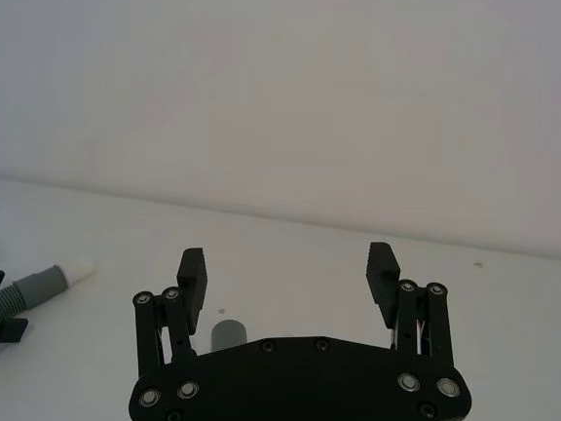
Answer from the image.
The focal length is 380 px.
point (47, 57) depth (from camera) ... 530 mm.
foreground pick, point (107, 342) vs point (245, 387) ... Point (245, 387).
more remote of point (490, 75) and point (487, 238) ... Point (487, 238).
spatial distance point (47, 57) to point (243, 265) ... 409 mm.
